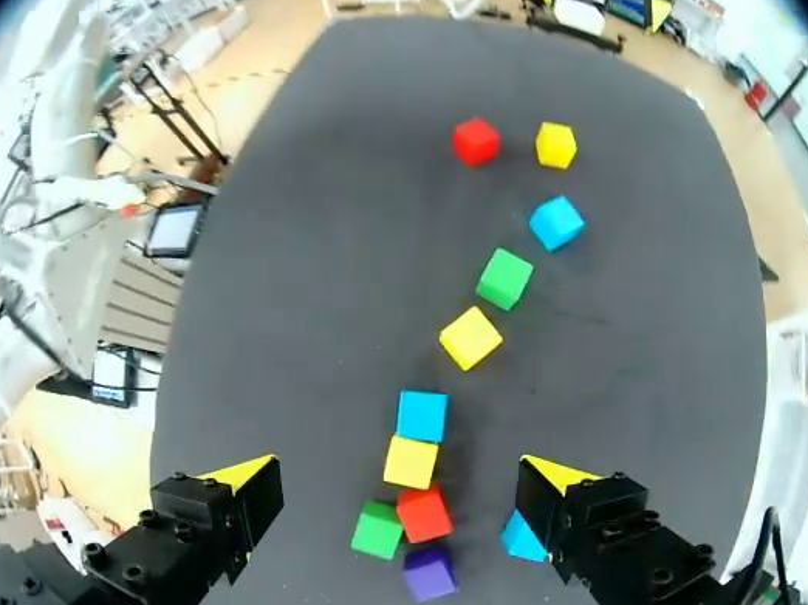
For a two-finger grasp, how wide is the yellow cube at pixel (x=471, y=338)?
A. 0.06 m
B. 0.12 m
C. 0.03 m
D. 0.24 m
C
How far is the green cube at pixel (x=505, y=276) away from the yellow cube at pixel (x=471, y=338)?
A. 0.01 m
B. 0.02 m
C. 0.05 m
C
